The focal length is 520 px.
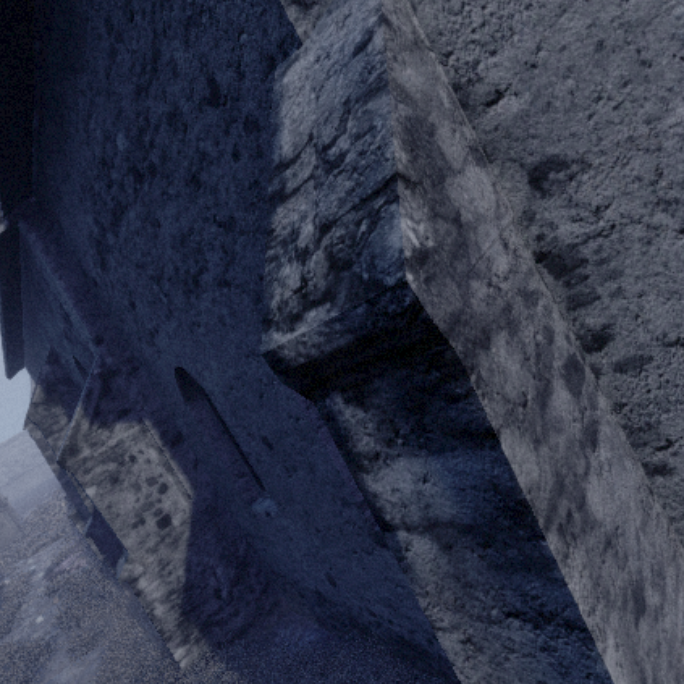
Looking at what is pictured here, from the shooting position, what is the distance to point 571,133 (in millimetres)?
2399

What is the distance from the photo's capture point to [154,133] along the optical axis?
387 cm

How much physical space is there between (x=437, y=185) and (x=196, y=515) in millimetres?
6927

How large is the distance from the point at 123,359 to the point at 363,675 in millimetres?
5200

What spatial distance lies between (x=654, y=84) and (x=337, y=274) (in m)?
1.59

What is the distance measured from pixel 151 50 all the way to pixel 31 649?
13209mm

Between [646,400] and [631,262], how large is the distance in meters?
0.65

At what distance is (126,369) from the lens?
24.1 ft

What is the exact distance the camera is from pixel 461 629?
76.5 inches

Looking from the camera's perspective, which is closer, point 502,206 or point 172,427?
point 502,206

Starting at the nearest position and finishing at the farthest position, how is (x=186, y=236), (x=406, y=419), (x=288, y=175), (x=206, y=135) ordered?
1. (x=406, y=419)
2. (x=288, y=175)
3. (x=206, y=135)
4. (x=186, y=236)

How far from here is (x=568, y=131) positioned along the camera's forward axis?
7.87 ft

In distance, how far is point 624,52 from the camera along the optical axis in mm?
2302

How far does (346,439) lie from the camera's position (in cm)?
195

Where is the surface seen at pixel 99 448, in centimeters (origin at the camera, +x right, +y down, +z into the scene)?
(-348, 153, 696)

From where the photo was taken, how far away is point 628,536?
213 cm

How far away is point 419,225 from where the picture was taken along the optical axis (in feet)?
5.47

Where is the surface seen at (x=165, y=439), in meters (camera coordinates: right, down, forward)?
(-2.66, 1.47, 7.43)

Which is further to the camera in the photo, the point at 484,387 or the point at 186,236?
the point at 186,236

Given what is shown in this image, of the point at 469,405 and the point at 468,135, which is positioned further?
the point at 468,135

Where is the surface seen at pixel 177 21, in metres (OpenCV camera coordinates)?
(-0.98, -1.85, 3.08)

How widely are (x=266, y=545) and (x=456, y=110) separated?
6.40 meters

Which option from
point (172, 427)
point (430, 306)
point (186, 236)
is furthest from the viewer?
point (172, 427)
